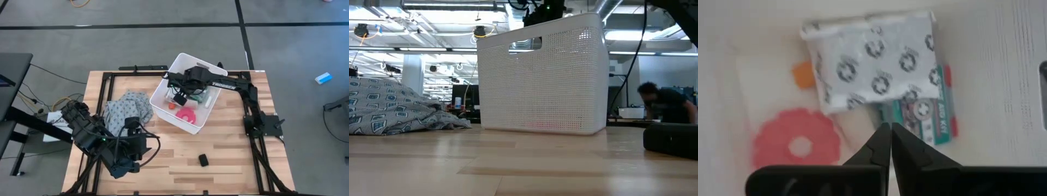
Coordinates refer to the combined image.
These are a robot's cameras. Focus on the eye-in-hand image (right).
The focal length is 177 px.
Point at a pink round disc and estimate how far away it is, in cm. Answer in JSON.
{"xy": [791, 144], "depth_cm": 27.8}
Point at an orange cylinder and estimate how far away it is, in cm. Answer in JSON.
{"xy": [803, 74], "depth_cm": 28.1}
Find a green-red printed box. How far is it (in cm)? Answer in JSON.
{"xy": [930, 117], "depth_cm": 28.6}
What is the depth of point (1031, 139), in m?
0.209
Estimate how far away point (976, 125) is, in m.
0.281
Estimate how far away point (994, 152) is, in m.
0.261
